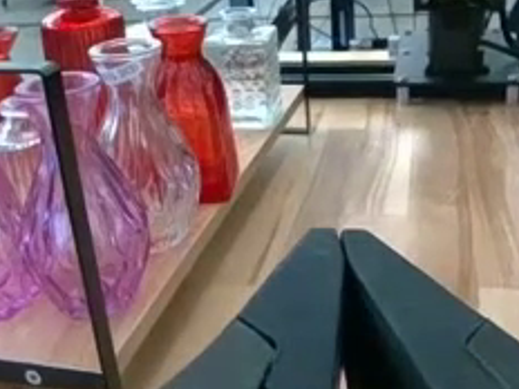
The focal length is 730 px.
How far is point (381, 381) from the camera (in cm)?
7.8
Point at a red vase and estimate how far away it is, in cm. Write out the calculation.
Position in the image: (189, 81)
Edge pixels: (168, 15), (222, 200)
Apparent size = sqrt((222 - 168)**2 + (200 - 15)**2) = 193 px
Physical size ~ 11.7 cm
Distance from the camera = focal length * physical size / apparent size = 730 * 11.7 / 193 = 44.3 cm
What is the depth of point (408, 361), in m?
0.069
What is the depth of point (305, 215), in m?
0.524
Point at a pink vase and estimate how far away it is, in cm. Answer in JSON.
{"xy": [112, 204], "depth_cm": 33.2}
